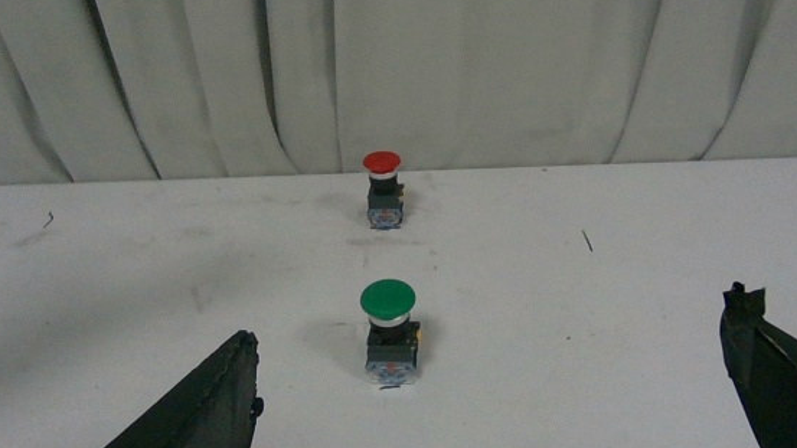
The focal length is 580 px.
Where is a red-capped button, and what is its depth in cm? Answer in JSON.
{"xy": [379, 162], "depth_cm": 58.4}
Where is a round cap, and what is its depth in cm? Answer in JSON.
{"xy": [388, 298], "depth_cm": 39.9}
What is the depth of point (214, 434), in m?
0.083
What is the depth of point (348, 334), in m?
0.479
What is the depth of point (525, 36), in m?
0.614
